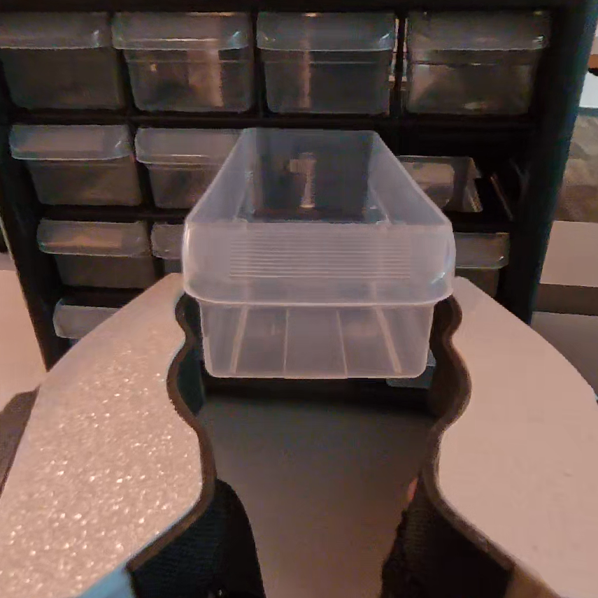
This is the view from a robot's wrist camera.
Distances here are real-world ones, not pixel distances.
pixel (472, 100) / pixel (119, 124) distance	15.8 centimetres
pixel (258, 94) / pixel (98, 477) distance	20.8 centimetres
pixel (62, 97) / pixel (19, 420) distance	21.9 centimetres
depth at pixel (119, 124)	26.6 centimetres
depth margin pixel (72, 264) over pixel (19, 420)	21.9 centimetres
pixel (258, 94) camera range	25.1 centimetres
